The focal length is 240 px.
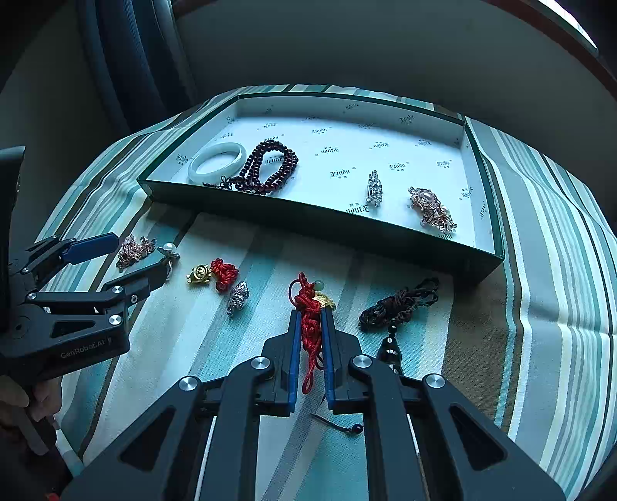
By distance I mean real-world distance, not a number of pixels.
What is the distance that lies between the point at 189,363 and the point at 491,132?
0.56 metres

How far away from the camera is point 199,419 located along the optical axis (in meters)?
0.05

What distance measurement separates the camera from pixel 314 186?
20.4 centimetres

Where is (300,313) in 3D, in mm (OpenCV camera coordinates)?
(-5, 27, 114)

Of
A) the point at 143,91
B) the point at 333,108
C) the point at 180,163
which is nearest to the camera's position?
the point at 180,163

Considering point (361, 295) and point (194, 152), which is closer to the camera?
point (361, 295)

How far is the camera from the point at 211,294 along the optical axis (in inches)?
6.15

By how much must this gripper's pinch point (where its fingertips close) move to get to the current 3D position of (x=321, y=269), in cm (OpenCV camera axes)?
(0.6, -2.9, 3.1)

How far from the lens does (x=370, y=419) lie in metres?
0.05

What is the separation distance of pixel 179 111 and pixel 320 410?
99.6cm

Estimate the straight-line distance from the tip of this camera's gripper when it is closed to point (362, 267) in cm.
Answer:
5.4

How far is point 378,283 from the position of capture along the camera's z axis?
0.496ft

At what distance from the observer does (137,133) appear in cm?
40.2

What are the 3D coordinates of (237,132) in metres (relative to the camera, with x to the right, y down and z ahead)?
(-0.101, -0.172, 0.279)

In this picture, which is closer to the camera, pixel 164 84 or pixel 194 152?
pixel 194 152

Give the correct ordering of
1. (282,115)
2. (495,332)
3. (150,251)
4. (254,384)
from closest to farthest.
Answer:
(254,384) → (495,332) → (150,251) → (282,115)

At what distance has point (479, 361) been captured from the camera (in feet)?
0.37

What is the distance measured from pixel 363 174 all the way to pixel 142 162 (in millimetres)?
338

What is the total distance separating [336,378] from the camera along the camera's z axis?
0.230ft

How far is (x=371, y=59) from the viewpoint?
47.4cm

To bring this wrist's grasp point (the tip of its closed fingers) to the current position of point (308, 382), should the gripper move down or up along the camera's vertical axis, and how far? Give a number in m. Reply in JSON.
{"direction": "down", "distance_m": 0.035}

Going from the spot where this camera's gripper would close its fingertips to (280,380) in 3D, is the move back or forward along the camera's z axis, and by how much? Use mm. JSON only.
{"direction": "back", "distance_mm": 58}

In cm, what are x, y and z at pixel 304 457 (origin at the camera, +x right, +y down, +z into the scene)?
(-0.4, 11.2, 9.7)

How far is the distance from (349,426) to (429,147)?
0.29m

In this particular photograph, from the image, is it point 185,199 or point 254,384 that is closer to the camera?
point 254,384

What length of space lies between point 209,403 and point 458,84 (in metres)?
0.79

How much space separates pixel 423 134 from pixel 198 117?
0.43 meters
